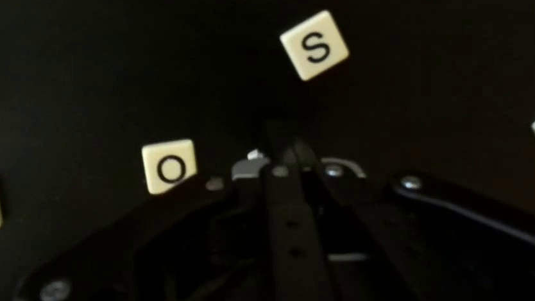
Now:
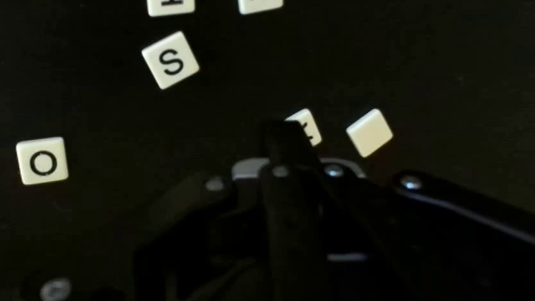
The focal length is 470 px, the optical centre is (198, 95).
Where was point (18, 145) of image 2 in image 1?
[144, 149]
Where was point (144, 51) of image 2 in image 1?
[283, 36]
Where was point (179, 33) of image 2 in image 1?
[325, 13]
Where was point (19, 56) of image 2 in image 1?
[146, 48]
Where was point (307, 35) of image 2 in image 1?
[482, 8]
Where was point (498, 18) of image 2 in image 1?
out of view
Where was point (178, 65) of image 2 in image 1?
[324, 51]
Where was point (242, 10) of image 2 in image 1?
out of view
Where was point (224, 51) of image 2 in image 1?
[378, 32]
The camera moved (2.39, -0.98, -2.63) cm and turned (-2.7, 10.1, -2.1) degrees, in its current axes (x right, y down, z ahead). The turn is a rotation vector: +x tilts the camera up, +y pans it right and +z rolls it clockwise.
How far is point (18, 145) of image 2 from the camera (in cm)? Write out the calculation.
Same point in image 1: (144, 149)
Lens distortion: small
Without the rotation = (144, 149) rotated by (2.7, -10.1, 2.1) degrees = (56, 125)
Disparity in x = 56 - 18 = 38 px
Pixels from centre = 56 - 198 = -142 px
Depth = (focal length * move right - pixels from centre * move ahead) / disparity = (470 * 2.39 - (-142) * (-2.63)) / 38 = (1123.3 - 373.46) / 38 = 749.84 / 38 = 19.7 cm
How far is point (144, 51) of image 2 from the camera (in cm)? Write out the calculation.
Same point in image 1: (283, 36)
Lens distortion: small
Without the rotation = (283, 36) rotated by (2.7, -10.1, 2.1) degrees = (202, 16)
Disparity in x = 202 - 144 = 58 px
Pixels from centre = 202 - 198 = 4 px
Depth = (focal length * move right - pixels from centre * move ahead) / disparity = (470 * 2.39 - 4 * (-2.63)) / 58 = (1123.3 - (-10.52)) / 58 = 1133.82 / 58 = 19.5 cm
